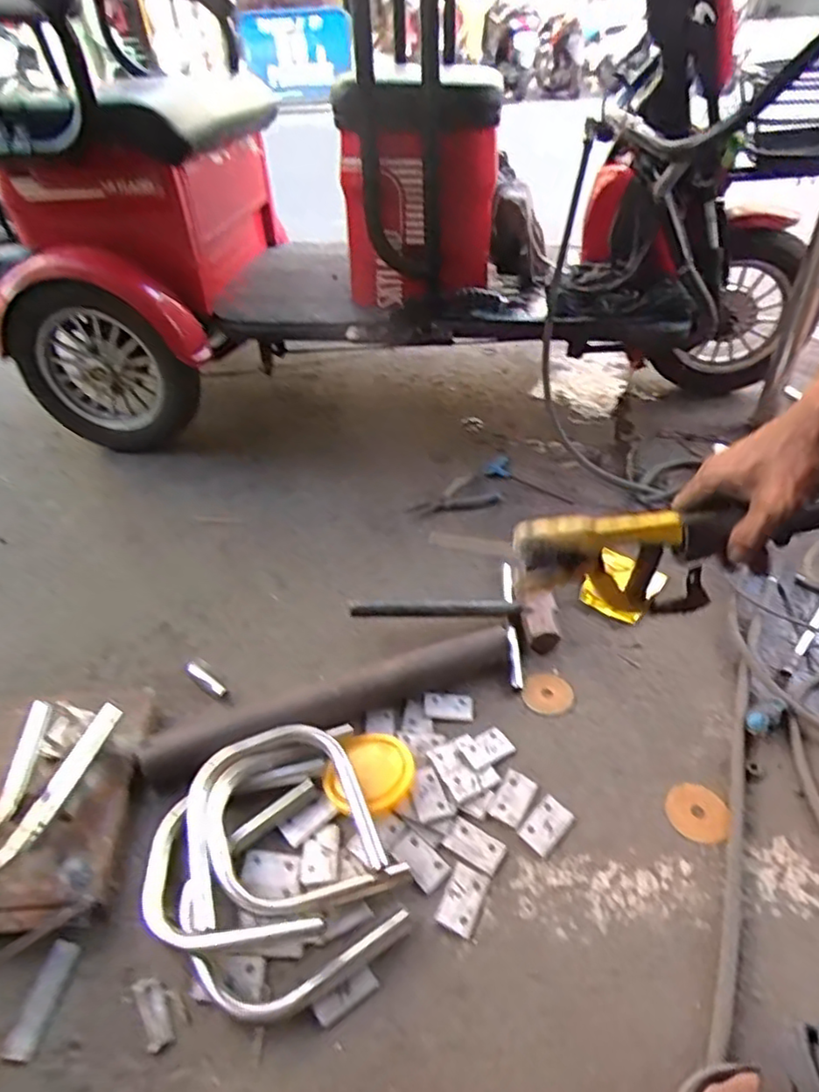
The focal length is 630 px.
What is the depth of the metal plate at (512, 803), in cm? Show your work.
Edge pixels: (525, 775), (500, 823)
True size ≈ 6.9 cm
Size in pixels = √((525 − 500)² + (823 − 775)²) = 54 px
Depth = focal length × true size / size in pixels = 630 × 6.9 / 54 = 80.5 cm
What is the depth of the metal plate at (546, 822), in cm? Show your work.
Edge pixels: (562, 805), (529, 847)
True size ≈ 6.7 cm
Size in pixels = √((562 − 529)² + (847 − 805)²) = 53 px
Depth = focal length × true size / size in pixels = 630 × 6.7 / 53 = 79.6 cm
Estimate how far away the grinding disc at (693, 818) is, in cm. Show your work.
Edge pixels: (664, 814), (730, 814)
True size ≈ 8.2 cm
Size in pixels = 730 − 664 = 66 px
Depth = focal length × true size / size in pixels = 630 × 8.2 / 66 = 78.3 cm
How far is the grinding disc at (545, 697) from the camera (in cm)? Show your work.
Edge pixels: (521, 696), (575, 696)
True size ≈ 8.1 cm
Size in pixels = 575 − 521 = 54 px
Depth = focal length × true size / size in pixels = 630 × 8.1 / 54 = 94.5 cm
